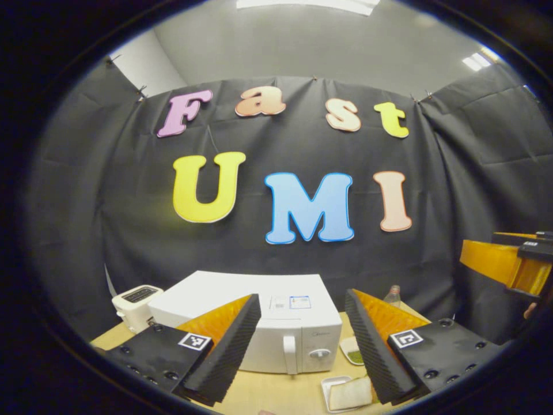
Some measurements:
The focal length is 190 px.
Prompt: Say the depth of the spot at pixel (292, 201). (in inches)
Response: I'd estimate 28.5 inches.

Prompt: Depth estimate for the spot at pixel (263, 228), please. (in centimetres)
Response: I'd say 71.3 centimetres.

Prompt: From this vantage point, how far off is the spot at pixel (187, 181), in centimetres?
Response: That's 72.9 centimetres.

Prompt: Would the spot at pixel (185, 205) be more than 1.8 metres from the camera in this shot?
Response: No

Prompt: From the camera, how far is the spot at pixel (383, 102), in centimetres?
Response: 79.5 centimetres or so.

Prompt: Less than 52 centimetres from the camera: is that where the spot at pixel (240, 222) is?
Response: No

